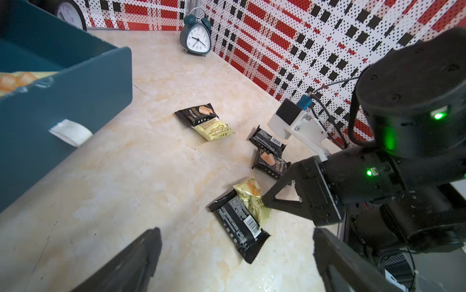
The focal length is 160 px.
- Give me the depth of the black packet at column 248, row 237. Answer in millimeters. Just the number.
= 225
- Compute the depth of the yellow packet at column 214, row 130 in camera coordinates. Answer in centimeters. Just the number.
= 30.5
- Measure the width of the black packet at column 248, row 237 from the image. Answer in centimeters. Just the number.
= 4.1
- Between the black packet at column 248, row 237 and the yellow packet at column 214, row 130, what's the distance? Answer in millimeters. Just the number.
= 174
